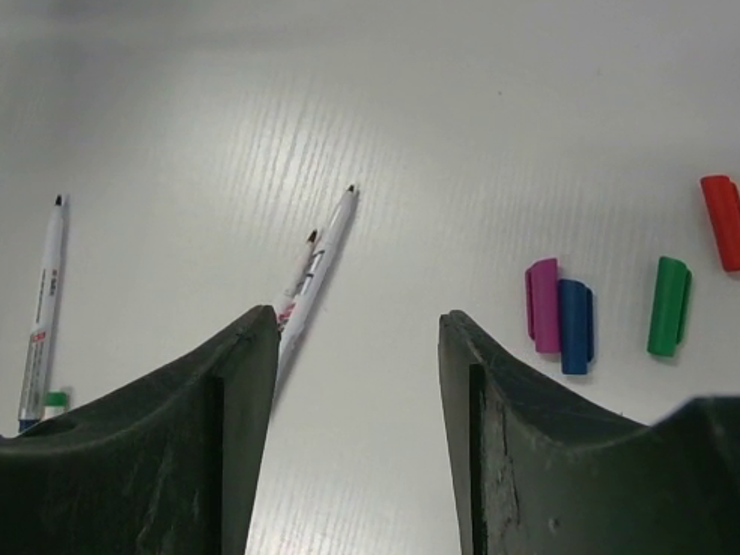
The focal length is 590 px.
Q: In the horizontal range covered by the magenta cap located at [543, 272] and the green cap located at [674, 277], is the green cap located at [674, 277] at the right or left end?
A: right
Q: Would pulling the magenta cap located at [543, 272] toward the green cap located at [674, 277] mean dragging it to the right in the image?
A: yes
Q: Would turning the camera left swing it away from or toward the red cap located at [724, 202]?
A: away from
